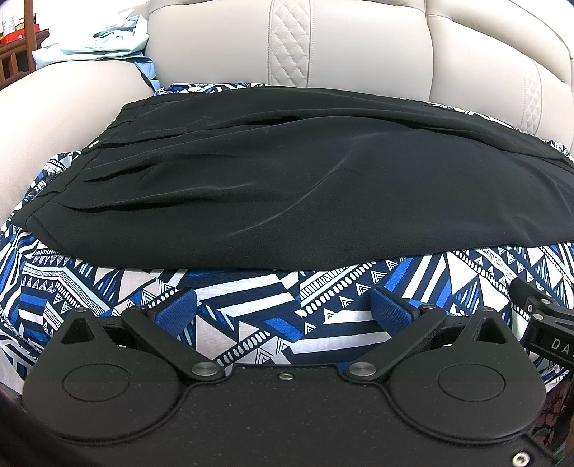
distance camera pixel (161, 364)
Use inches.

Somewhere near 2.3 inches.

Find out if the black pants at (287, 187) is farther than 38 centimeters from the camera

No

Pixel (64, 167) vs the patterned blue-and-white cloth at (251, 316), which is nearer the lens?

the patterned blue-and-white cloth at (251, 316)

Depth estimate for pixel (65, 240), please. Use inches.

Around 6.4 inches.

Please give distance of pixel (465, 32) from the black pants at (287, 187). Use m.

Close to 0.669 meters.

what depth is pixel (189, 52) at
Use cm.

I'd estimate 47.4 centimeters.

